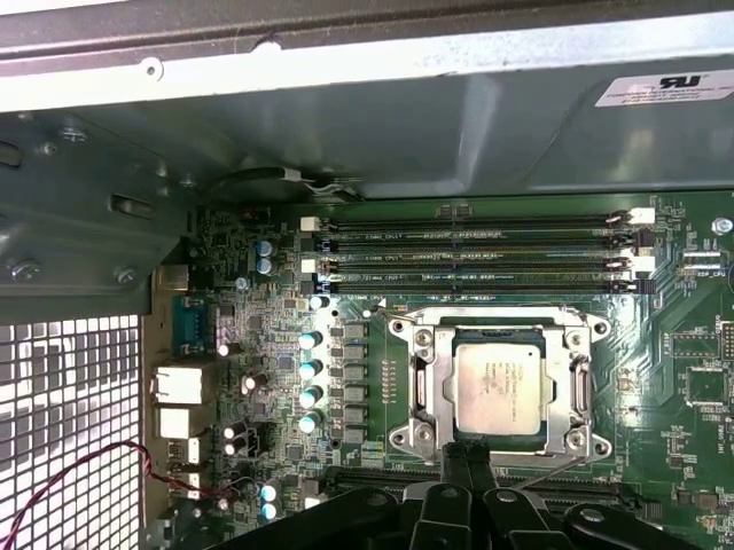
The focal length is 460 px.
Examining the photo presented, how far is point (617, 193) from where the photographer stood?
20.7 cm

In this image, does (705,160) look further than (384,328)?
No

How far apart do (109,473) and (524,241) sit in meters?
0.211

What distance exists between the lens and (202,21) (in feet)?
0.269

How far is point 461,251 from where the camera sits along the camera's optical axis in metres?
0.219

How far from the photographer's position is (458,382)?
211 millimetres

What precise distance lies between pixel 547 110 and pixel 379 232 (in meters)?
0.117

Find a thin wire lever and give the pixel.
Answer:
[562, 468]

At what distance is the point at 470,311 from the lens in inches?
8.54

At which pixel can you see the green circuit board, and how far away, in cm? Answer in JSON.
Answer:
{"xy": [700, 401], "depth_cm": 20.2}

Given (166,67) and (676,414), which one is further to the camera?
(676,414)

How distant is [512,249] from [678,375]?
0.093m

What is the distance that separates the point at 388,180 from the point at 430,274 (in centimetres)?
5.1

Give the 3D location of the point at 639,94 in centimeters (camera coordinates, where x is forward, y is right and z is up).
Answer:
(10.9, 6.7, 4.6)

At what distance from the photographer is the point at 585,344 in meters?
0.205

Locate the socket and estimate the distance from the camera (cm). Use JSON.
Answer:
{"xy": [427, 395], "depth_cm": 21.6}

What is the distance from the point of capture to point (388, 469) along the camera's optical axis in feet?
0.735

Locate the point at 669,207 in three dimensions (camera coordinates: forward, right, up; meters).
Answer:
(0.205, 0.139, 0.034)

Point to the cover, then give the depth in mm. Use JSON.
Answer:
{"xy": [504, 322], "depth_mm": 215}

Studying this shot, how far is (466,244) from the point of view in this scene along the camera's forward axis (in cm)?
21.9

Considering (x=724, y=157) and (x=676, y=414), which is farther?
(x=676, y=414)
